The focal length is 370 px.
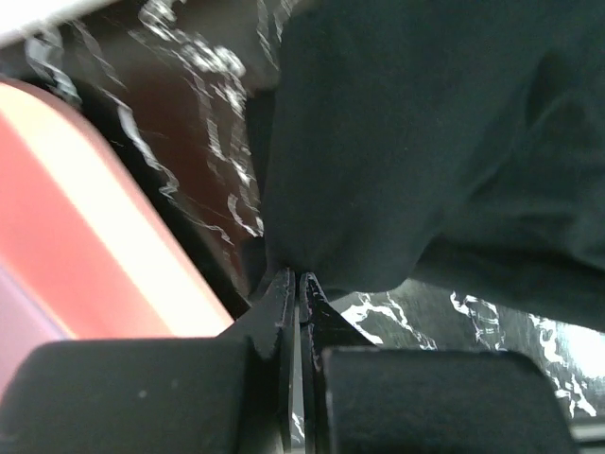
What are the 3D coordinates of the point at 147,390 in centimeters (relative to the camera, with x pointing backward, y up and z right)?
(-3.1, -1.3, -1.3)

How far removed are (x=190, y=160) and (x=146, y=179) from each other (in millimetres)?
46

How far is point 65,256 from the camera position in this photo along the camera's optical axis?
0.318m

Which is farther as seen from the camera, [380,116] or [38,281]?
[38,281]

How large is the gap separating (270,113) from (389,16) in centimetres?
9.3

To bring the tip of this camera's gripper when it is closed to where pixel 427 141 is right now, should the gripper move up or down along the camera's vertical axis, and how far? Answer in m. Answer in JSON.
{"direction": "up", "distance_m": 0.068}

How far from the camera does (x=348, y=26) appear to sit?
19.9 centimetres

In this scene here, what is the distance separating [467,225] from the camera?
235 millimetres

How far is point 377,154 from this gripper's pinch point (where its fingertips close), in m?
0.091

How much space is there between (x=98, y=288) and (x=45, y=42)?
0.651 ft

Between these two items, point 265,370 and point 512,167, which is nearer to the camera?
point 265,370

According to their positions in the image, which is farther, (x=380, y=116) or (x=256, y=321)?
(x=380, y=116)

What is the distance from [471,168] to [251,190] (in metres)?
0.152

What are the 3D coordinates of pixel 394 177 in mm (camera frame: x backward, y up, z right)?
(-204, 29, 50)

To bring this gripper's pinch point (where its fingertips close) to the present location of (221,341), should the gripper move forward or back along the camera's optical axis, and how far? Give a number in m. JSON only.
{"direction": "back", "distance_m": 0.116}

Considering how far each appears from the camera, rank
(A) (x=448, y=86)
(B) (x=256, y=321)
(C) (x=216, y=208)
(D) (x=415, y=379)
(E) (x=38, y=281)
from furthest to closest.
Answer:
(E) (x=38, y=281)
(C) (x=216, y=208)
(A) (x=448, y=86)
(B) (x=256, y=321)
(D) (x=415, y=379)

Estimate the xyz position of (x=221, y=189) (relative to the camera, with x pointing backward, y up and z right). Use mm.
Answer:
(-285, 32, -64)

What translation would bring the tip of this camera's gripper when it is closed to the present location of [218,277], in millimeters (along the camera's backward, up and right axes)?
(-179, -23, -74)

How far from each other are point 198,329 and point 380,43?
261mm

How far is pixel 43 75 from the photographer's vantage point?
27.5 centimetres

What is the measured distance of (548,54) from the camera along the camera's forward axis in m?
0.192

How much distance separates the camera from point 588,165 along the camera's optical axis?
0.204 meters

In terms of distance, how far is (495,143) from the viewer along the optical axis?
0.694 ft

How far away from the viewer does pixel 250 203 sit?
11.24 inches

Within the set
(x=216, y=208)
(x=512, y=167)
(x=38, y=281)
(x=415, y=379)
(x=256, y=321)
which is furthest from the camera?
(x=38, y=281)

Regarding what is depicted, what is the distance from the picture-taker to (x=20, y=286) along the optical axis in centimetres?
35.0

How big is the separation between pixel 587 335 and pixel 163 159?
0.346 m
